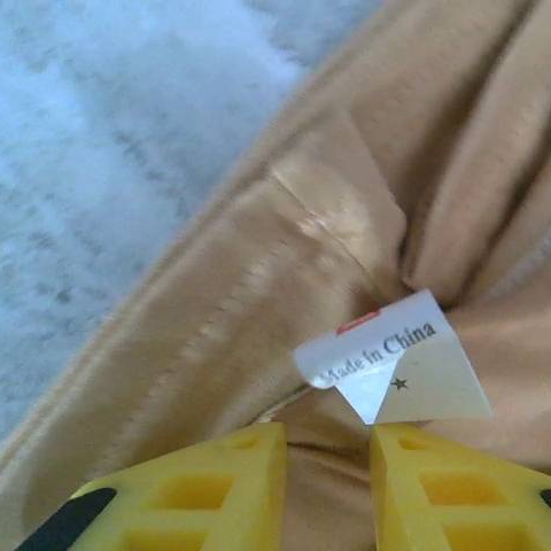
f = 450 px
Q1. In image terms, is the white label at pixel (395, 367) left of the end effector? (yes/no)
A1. No.

